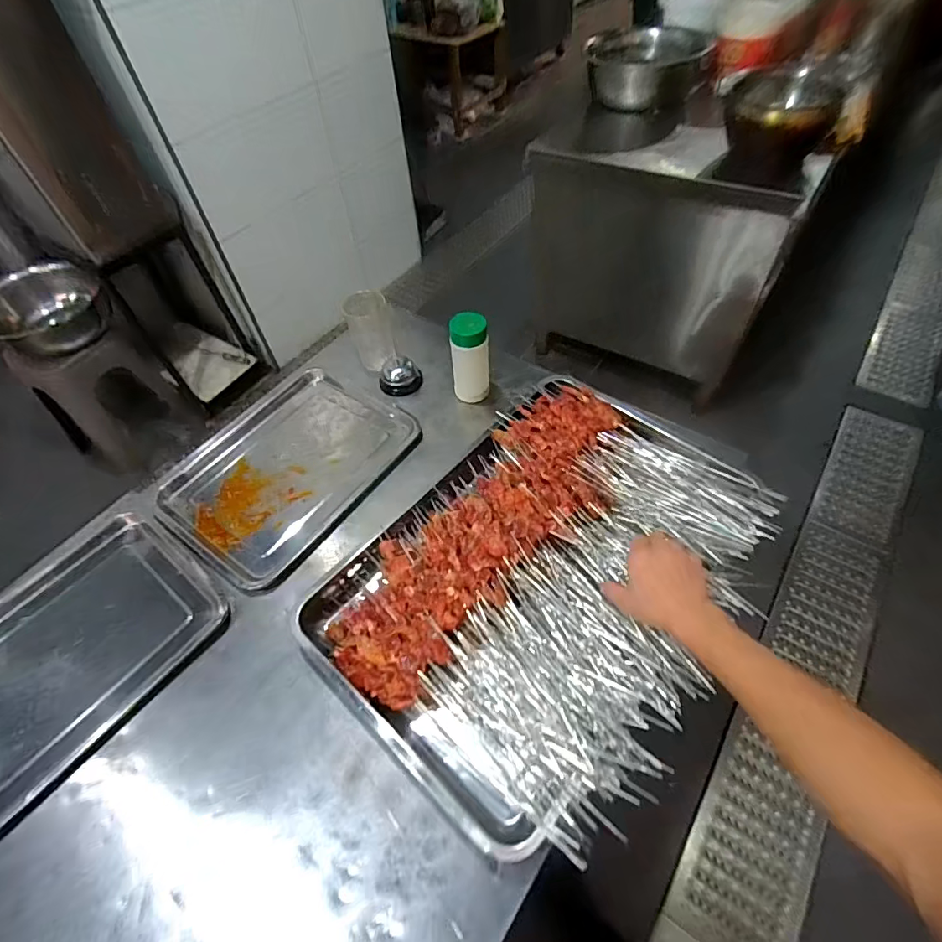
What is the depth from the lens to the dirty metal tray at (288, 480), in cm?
85.7
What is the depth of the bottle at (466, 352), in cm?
87.3
